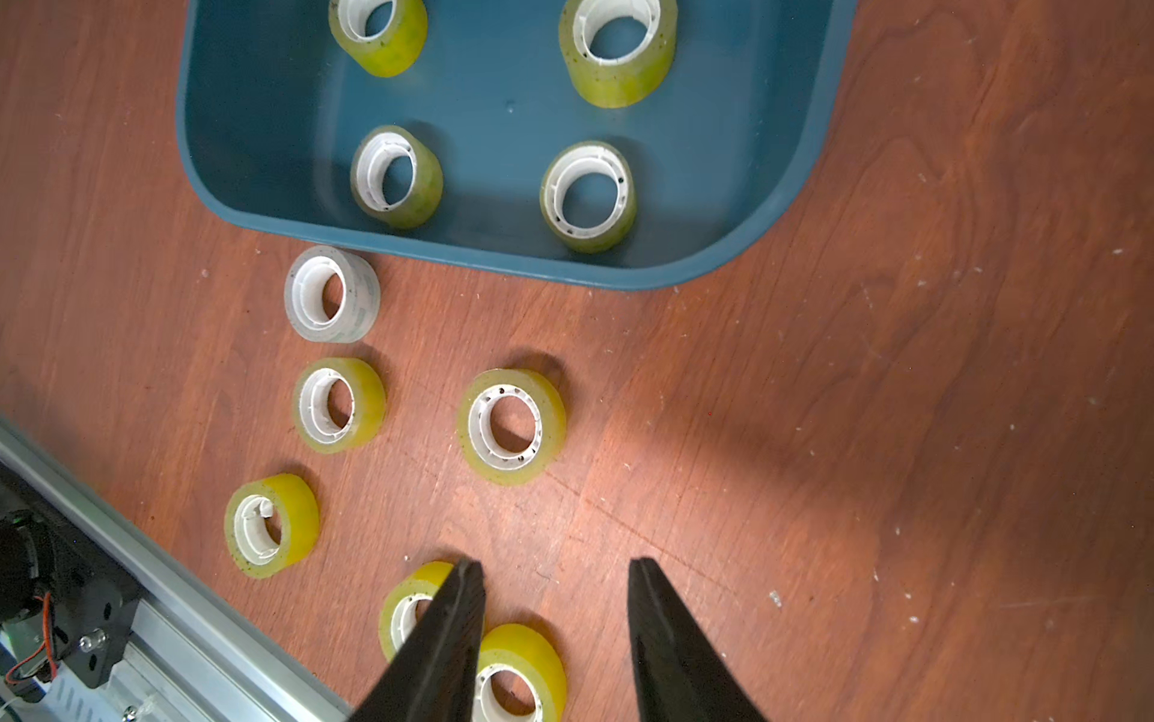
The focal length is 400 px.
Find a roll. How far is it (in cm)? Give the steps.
Pixel: (282, 494)
Endpoints: (226, 539), (318, 512)
Apparent size = √((318 − 226)² + (539 − 512)²) = 96 px
Real size ≈ 5.2 cm
Distance from the camera = focal length × real size / apparent size = 400 × 5.2 / 96 = 21.7 cm
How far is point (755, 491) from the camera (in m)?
0.166
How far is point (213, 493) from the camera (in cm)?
25.1
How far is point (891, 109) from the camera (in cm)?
15.6
